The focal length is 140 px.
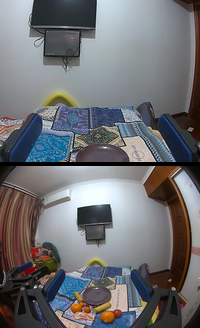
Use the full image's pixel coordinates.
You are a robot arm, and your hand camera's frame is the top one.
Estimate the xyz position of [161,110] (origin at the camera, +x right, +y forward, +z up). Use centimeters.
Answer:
(95.4, 200.3, -47.4)

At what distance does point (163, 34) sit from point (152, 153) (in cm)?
174.8

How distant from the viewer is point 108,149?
1.724ft

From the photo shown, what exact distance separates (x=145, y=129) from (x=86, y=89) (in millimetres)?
1010

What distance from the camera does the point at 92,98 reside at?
5.484 ft

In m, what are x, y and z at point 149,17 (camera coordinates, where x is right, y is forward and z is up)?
(0.682, 1.692, 0.869)

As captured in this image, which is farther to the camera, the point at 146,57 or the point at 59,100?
the point at 146,57

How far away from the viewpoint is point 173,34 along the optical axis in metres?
1.84

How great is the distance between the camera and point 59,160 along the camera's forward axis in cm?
44.8

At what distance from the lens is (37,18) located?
50.88 inches

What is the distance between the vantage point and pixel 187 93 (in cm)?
211.7

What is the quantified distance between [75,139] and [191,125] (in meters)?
1.98

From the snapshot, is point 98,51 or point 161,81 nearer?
point 98,51

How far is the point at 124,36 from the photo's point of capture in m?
1.65

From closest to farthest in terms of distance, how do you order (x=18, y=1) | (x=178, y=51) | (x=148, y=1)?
(x=18, y=1) → (x=148, y=1) → (x=178, y=51)

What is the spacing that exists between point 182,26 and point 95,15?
145.5 centimetres

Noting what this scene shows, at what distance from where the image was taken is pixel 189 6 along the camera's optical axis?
1.84 m
